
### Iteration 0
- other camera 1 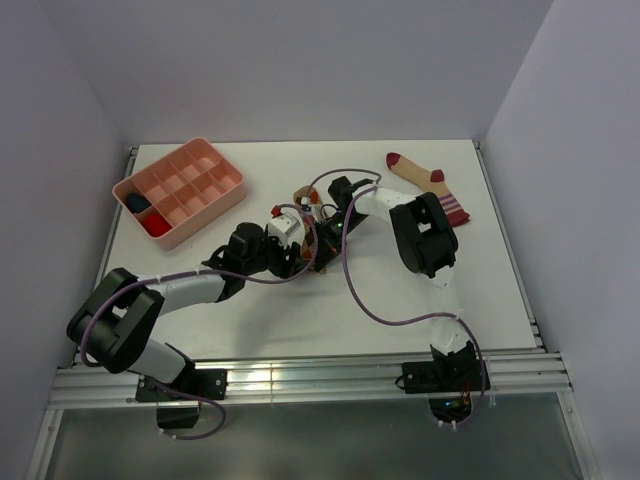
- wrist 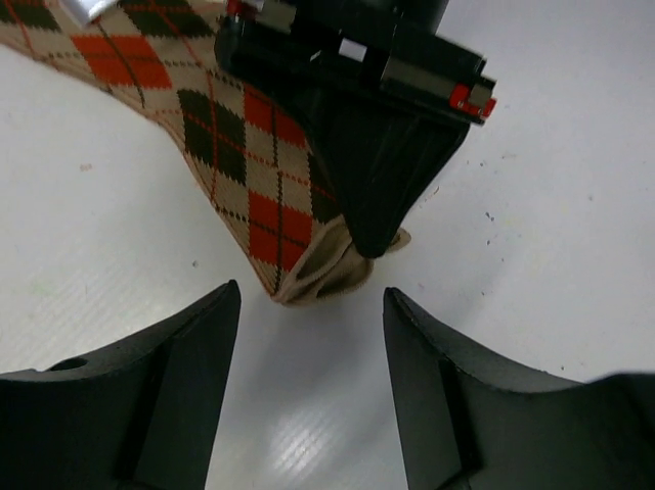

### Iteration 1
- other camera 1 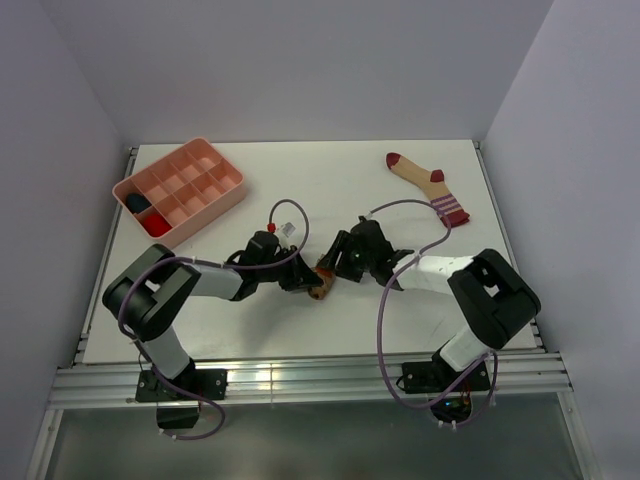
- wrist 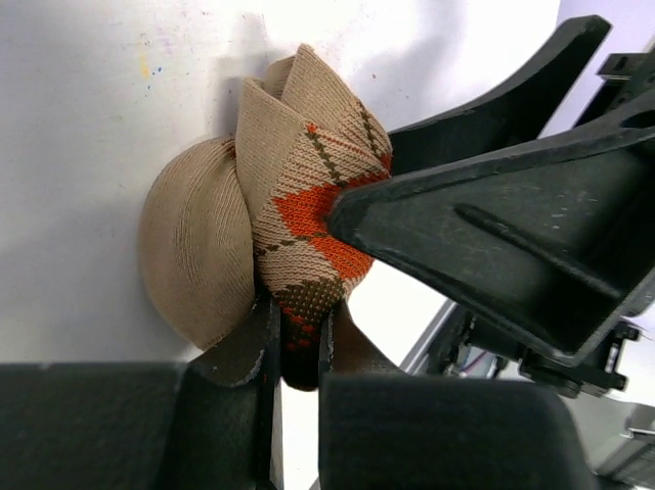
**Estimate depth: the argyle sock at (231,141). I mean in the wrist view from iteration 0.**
21.3 cm

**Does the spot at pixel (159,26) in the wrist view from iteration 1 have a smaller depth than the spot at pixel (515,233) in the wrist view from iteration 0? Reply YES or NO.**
YES

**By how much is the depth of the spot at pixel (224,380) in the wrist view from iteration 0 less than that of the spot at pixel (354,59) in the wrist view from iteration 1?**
4.9 cm

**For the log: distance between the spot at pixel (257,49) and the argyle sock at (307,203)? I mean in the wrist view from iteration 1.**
6.0 cm

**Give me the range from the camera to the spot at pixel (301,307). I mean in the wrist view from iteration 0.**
20.8 cm

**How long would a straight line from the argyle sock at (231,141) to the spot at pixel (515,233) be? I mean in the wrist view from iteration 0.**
17.5 cm

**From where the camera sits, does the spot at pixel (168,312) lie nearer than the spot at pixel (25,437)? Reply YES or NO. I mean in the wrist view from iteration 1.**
NO

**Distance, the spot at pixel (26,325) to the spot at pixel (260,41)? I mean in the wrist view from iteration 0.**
16.8 cm

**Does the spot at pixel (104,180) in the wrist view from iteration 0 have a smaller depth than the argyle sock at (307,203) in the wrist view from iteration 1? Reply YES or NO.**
NO

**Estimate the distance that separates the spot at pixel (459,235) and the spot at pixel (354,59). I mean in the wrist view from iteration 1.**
11.2 cm

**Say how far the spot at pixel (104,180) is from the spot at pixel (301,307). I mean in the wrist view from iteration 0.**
12.1 cm

